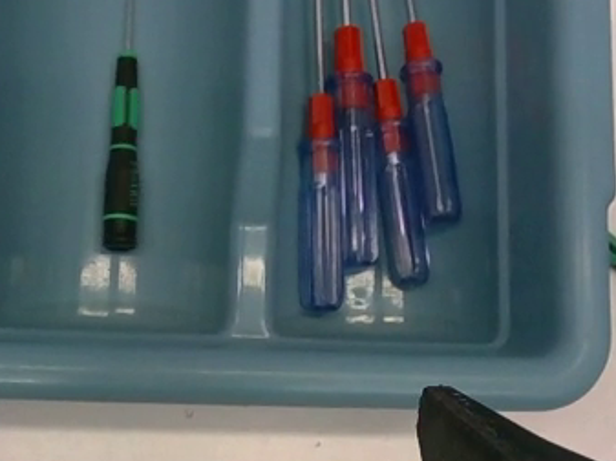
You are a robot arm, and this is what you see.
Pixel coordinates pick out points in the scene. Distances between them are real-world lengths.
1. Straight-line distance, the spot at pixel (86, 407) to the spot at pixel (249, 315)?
about 0.097m
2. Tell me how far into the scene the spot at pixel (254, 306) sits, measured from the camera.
about 0.296m
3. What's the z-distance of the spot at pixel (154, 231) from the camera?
about 0.335m
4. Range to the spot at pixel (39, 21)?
about 0.333m
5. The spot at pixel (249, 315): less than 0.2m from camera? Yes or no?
no
